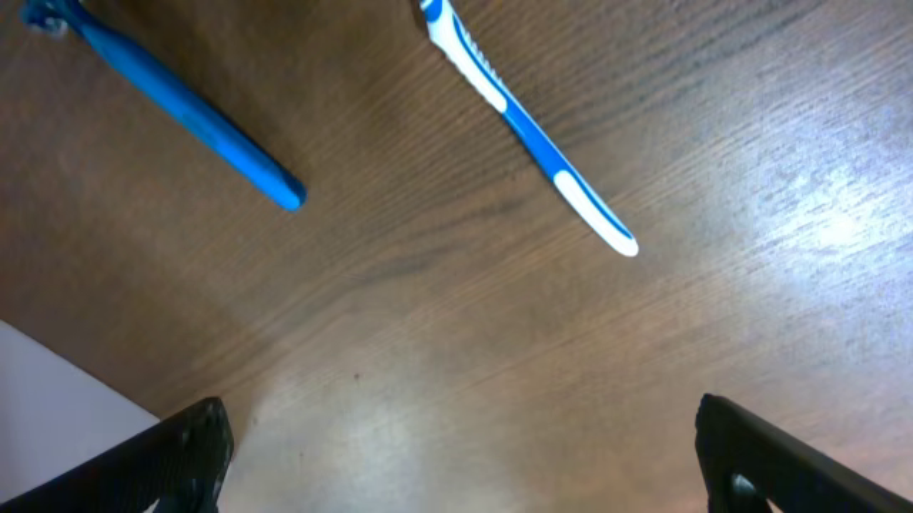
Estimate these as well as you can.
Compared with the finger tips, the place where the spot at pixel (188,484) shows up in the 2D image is lower.
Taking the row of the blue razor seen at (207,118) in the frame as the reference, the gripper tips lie below it.
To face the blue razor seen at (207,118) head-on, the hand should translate 0.09 m to the left and 0.05 m up.
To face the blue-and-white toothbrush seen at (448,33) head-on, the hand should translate 0.00 m to the left and 0.07 m up.
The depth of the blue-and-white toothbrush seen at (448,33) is 0.15 m.
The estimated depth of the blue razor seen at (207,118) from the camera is 0.18 m.
